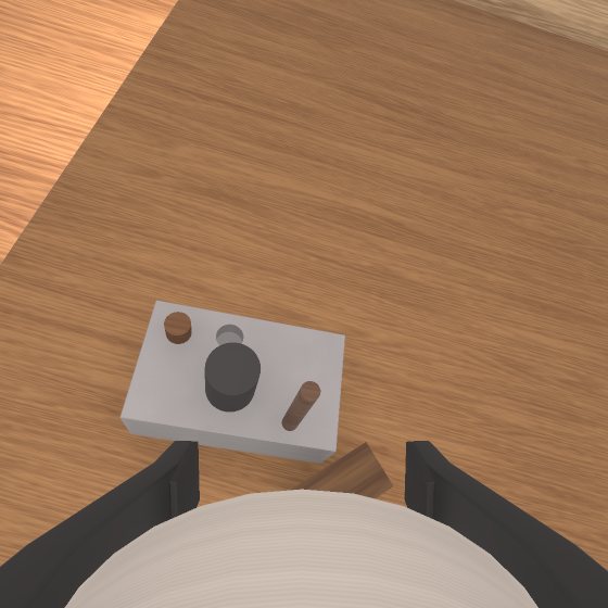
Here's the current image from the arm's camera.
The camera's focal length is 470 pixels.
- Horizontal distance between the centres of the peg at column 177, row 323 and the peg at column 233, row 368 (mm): 48
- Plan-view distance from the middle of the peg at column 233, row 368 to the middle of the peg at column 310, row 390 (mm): 42
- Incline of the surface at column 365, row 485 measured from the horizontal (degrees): 0
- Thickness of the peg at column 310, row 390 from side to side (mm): 10
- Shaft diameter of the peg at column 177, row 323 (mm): 16
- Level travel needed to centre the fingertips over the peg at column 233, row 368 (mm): 68
